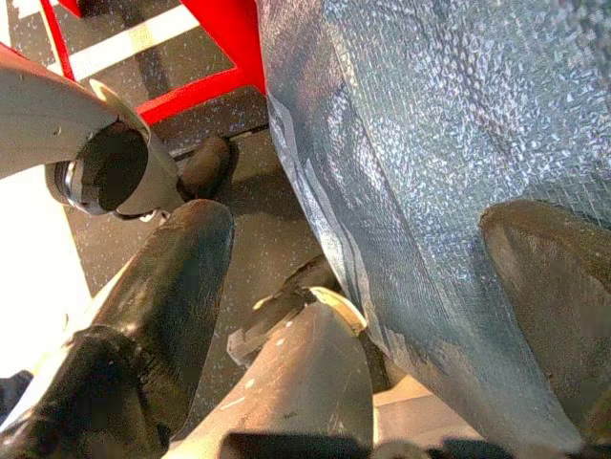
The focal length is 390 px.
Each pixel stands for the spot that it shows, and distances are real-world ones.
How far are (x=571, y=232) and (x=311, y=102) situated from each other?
0.18m

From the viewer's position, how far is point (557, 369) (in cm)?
7.8

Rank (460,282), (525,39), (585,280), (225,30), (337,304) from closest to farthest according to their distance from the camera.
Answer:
(585,280)
(525,39)
(460,282)
(337,304)
(225,30)

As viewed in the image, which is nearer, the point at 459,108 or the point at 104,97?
the point at 459,108

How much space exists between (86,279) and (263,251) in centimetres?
40.4

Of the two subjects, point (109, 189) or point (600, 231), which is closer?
point (600, 231)

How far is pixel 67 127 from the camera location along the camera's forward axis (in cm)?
29.1

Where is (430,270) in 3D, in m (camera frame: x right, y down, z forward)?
(0.055, 0.020, 0.168)

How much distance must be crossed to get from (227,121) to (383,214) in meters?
0.60

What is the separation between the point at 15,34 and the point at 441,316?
113.7 centimetres

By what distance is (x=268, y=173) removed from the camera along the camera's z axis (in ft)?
2.34

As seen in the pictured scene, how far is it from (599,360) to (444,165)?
81 mm

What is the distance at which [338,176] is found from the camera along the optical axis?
23.6 centimetres

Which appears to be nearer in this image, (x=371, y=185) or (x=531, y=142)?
(x=531, y=142)

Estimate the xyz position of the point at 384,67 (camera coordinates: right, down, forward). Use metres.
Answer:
(0.031, -0.060, 0.147)

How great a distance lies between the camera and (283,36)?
0.25m

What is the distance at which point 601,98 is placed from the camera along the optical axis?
0.08m

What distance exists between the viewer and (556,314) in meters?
0.08

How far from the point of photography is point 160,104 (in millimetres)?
581

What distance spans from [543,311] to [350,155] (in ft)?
0.45

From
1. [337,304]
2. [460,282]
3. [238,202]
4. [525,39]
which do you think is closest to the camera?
[525,39]

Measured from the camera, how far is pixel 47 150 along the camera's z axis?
0.28 meters

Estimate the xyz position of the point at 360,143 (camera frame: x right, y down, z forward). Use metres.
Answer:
(0.027, -0.039, 0.186)
